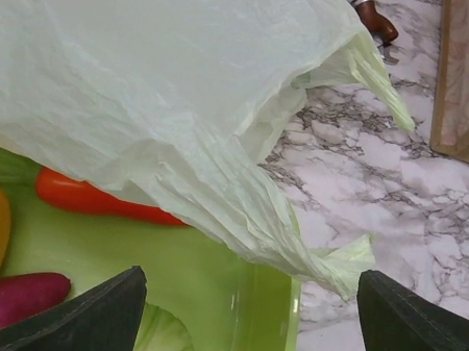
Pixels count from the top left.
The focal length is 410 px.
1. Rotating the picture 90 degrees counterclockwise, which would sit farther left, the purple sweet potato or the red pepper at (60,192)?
the red pepper
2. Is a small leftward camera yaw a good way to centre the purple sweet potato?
yes
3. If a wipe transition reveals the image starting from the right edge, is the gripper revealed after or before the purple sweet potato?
before
